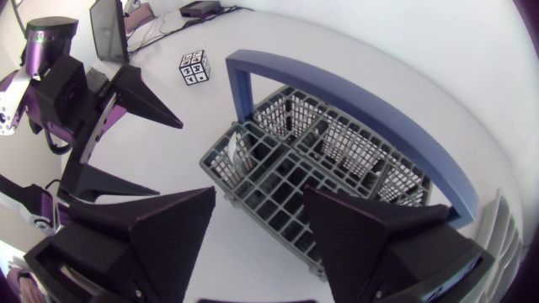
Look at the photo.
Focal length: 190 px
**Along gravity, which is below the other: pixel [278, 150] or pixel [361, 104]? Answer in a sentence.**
The one that's lower is pixel [278, 150].

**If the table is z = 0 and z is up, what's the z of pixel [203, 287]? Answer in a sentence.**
Measured up from the table, pixel [203, 287] is at 0.0 inches.

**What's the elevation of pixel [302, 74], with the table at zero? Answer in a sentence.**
Pixel [302, 74] is 8.4 inches above the table.

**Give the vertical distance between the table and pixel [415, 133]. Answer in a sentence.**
Measured up from the table, pixel [415, 133] is at 8.5 inches.

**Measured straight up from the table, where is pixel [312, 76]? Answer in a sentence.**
Relative to the table, the height of pixel [312, 76] is 8.4 inches.

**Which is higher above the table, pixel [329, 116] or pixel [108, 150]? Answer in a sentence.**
Of pixel [329, 116] and pixel [108, 150], pixel [329, 116] is higher.

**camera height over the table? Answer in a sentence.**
The lens's height over the table is 11.2 inches.

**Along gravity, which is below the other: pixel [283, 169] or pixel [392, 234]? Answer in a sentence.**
Of pixel [283, 169] and pixel [392, 234], pixel [283, 169] is lower.

